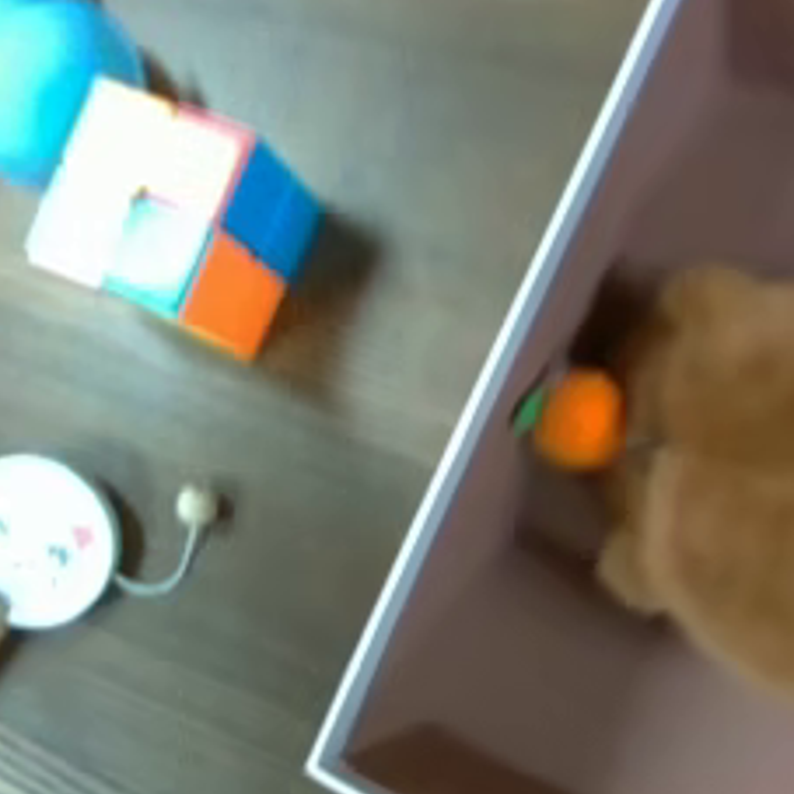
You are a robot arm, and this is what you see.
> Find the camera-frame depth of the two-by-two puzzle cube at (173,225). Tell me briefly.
Roughly 28.2cm.
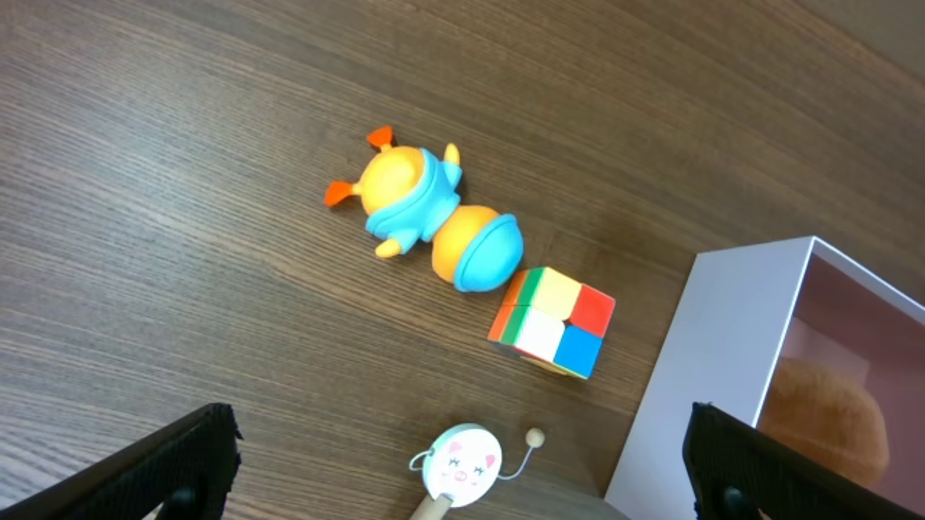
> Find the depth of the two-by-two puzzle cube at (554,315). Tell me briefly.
Roughly 26.5cm.
